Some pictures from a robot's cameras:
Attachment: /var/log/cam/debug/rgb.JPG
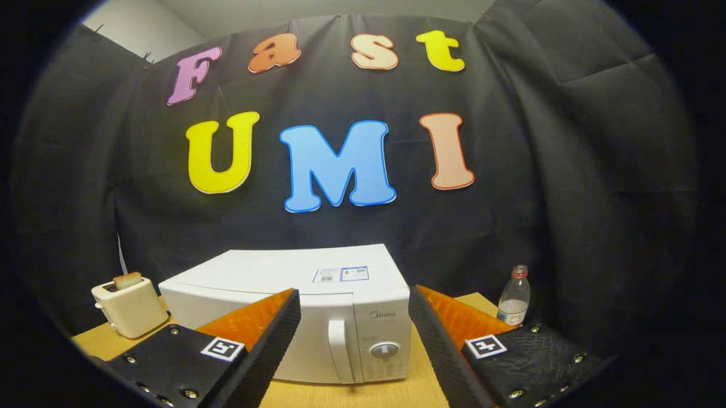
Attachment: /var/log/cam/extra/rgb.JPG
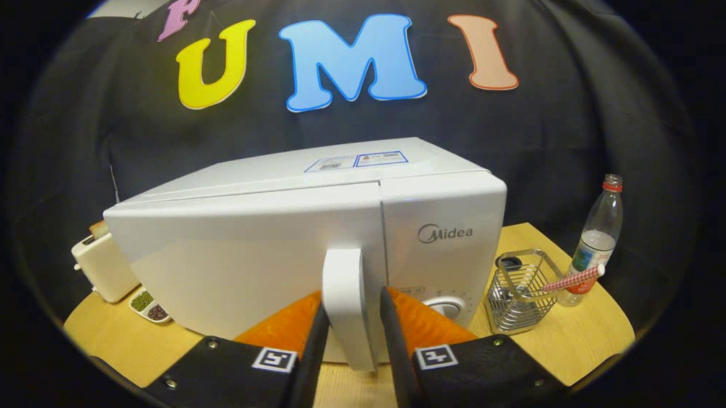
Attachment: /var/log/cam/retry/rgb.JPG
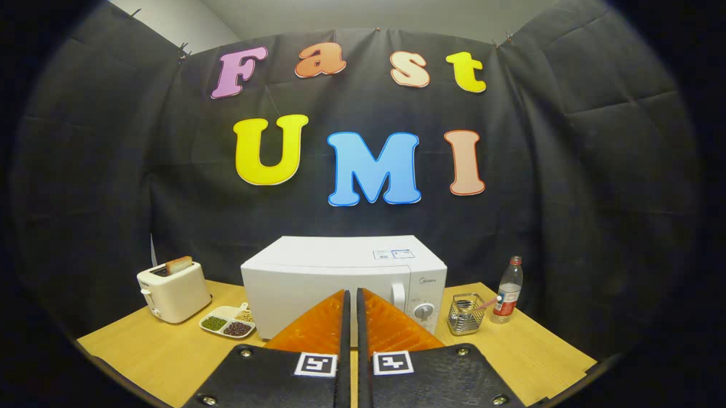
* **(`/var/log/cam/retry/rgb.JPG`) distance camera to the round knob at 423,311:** 0.399 meters
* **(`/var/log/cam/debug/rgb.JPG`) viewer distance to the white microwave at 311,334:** 0.252 meters
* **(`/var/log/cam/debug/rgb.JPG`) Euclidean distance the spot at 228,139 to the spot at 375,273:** 0.700 meters
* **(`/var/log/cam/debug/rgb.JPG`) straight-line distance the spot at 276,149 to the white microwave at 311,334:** 0.624 meters
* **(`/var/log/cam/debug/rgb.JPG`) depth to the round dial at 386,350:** 0.255 meters
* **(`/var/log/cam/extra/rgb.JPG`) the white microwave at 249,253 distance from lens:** 0.132 meters
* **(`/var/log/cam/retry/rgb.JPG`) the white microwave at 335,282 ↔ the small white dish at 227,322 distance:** 0.374 meters
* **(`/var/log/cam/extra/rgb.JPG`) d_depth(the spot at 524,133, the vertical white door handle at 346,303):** 0.366 meters
